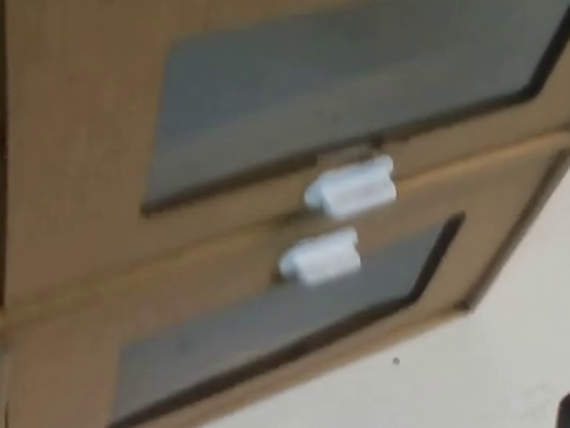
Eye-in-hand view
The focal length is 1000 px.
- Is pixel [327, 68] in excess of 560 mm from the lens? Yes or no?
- no
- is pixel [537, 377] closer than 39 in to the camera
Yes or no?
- yes
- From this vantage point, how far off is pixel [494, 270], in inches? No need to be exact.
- 18 in
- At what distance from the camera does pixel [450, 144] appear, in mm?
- 348 mm
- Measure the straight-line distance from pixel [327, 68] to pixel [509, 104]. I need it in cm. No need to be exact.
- 9 cm
